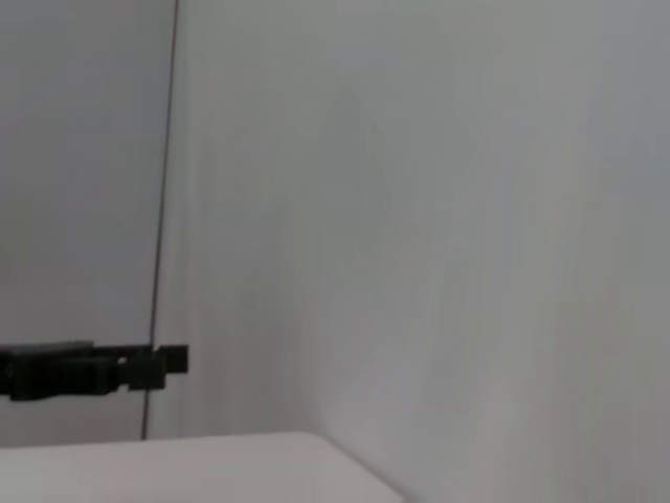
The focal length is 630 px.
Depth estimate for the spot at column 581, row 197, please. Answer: About 381 millimeters.
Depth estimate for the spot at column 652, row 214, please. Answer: About 346 millimeters.
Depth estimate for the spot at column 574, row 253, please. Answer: About 383 millimeters.
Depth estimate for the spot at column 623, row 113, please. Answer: About 361 millimeters.
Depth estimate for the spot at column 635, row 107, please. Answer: About 355 millimeters.
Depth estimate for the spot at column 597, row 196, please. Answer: About 373 millimeters.
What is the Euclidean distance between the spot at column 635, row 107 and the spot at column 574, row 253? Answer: It comes to 89 millimeters.
